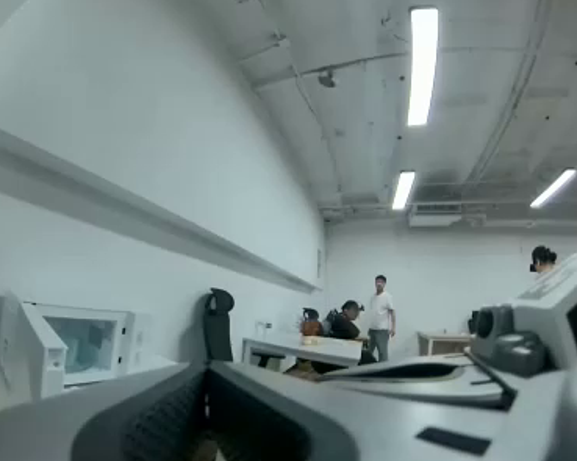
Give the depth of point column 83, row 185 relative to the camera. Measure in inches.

28.3in

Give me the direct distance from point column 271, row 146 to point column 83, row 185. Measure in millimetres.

1942mm

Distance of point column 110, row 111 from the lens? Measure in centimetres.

69.2cm

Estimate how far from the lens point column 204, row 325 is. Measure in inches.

47.7in

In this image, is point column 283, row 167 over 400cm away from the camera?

no

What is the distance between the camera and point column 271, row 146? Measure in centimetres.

241.6cm

